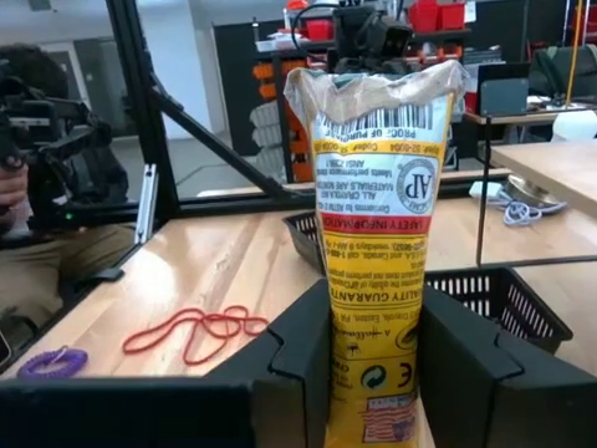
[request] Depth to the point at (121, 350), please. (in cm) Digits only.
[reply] 40.8
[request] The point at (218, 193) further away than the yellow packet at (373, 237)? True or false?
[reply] true
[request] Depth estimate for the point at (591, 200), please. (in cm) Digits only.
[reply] 24.9
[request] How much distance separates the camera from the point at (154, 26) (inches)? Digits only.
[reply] 161.4
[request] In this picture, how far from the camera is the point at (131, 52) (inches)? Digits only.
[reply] 26.6
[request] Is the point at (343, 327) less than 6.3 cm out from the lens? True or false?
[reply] false
